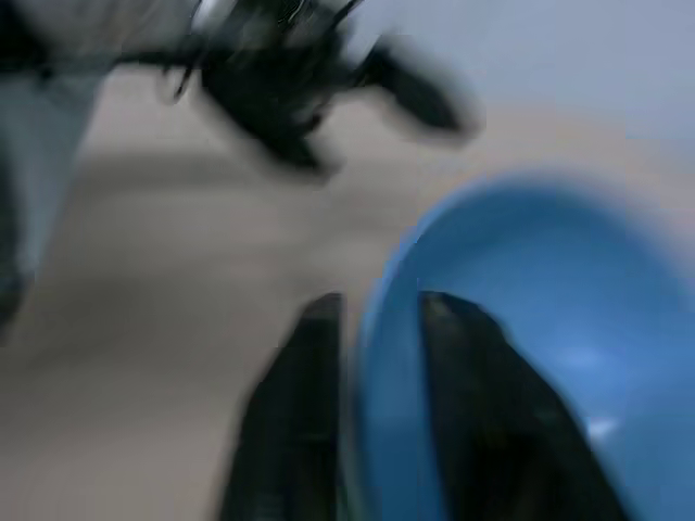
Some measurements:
Of the pair point (536,224) and point (292,74), the one farther out is point (292,74).
Of the pair point (588,449) and point (337,92), the one farther out is point (337,92).
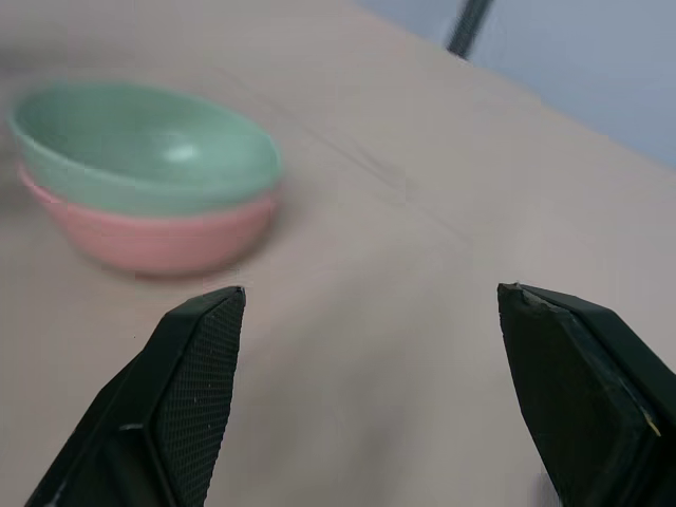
Of the pair point (633,372) and point (165,222), the one farther out is point (165,222).
Of the pair point (167,469) and point (100,202), the one farther out is point (100,202).
